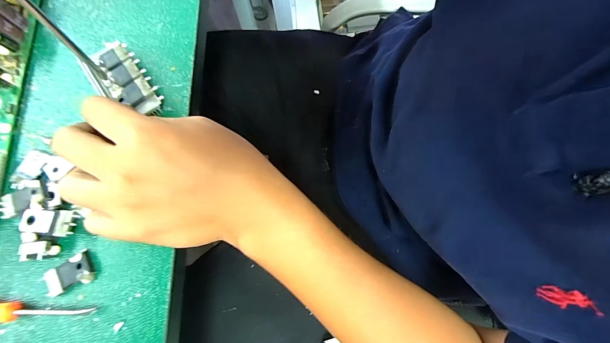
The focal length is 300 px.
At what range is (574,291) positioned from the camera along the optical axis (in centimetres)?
18.2

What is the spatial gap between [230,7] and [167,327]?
1.283 meters

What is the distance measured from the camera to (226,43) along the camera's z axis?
0.448 meters

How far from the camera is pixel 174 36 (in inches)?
9.66

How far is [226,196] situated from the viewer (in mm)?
180

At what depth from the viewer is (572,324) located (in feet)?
0.578

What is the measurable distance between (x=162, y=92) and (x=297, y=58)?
25.5 cm

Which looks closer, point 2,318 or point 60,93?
point 2,318

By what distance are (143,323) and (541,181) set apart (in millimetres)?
260

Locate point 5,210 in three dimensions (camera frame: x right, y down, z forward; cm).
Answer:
(-20.0, 2.6, 20.1)

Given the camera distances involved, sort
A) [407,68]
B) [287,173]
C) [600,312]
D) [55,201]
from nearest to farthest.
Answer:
1. [600,312]
2. [55,201]
3. [407,68]
4. [287,173]

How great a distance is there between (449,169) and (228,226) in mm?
191

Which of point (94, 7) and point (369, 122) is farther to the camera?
point (369, 122)

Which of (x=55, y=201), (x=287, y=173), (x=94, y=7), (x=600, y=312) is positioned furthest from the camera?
(x=287, y=173)

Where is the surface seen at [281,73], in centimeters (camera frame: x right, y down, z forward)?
(-3.4, -14.2, 43.5)

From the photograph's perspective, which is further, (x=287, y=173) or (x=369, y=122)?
(x=287, y=173)

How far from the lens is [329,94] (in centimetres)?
42.6

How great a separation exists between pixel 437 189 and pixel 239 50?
338 millimetres

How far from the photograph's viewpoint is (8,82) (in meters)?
0.233

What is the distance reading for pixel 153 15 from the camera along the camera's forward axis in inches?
9.95

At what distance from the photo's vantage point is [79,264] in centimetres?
19.2

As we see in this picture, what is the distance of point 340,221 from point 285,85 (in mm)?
208

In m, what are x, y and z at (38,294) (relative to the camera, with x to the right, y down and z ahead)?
(-0.170, 0.078, 0.192)
